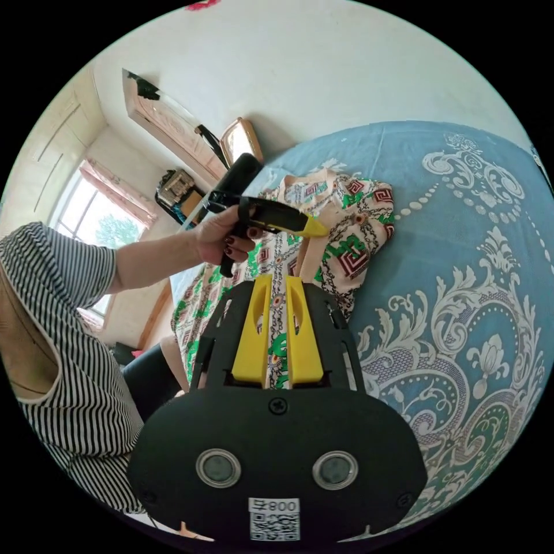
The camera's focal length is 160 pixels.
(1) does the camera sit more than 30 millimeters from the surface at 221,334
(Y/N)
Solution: Y
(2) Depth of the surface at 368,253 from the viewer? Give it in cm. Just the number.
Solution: 16.9
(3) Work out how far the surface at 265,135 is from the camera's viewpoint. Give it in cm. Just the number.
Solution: 72.2
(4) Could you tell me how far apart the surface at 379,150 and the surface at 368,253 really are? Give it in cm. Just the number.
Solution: 33.9
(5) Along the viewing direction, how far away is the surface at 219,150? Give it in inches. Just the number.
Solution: 40.8
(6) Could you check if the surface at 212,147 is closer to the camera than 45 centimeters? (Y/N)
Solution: N
